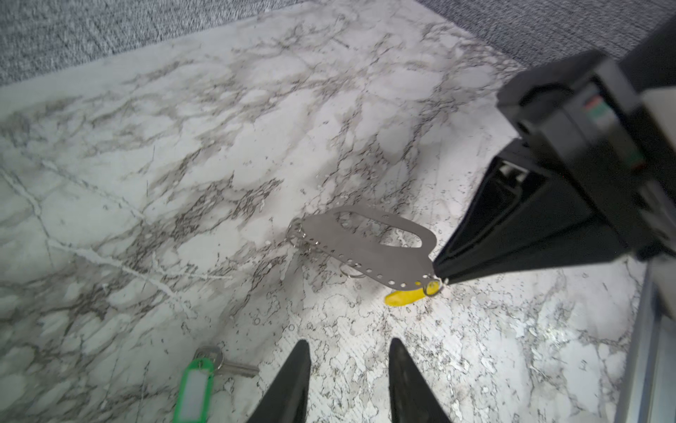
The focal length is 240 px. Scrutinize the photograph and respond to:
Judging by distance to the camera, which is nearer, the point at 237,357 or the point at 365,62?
the point at 237,357

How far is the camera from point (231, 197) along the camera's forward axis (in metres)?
0.263

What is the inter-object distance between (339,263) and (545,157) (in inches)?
7.25

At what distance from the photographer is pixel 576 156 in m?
0.089

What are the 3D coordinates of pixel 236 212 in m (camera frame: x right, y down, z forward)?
(-0.120, -0.004, 0.255)

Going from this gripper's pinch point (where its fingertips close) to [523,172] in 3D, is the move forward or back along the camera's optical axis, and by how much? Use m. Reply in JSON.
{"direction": "forward", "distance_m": 0.024}

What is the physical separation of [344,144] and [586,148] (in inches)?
10.34

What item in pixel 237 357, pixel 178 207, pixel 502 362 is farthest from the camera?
pixel 178 207

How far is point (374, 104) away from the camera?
37.3cm

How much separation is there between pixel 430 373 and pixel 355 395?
0.227 ft

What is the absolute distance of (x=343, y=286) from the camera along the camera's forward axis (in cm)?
23.4

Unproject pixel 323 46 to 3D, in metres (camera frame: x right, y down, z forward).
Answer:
(-0.045, -0.291, 0.429)

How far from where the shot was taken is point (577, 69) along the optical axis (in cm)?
8.5

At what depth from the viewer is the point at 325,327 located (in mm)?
215

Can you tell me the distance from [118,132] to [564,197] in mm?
418

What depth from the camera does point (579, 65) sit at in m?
0.084

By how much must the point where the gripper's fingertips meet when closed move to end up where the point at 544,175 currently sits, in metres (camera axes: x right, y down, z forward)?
(0.086, -0.068, 0.008)

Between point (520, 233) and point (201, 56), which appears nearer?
point (520, 233)

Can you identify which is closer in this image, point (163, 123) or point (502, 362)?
point (502, 362)

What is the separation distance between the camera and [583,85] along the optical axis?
0.271ft

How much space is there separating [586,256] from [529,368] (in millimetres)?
178

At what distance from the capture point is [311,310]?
22.0 centimetres

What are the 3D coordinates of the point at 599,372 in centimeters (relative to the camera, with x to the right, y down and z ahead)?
(24.6, 14.2, 23.0)

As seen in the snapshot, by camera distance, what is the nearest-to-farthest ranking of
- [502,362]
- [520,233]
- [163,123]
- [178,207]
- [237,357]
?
[520,233] → [237,357] → [502,362] → [178,207] → [163,123]

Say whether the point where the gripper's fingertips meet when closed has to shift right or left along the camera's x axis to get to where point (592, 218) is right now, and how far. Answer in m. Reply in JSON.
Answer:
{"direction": "right", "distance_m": 0.103}

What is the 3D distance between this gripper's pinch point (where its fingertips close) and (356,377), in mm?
132

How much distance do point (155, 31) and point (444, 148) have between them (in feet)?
1.638
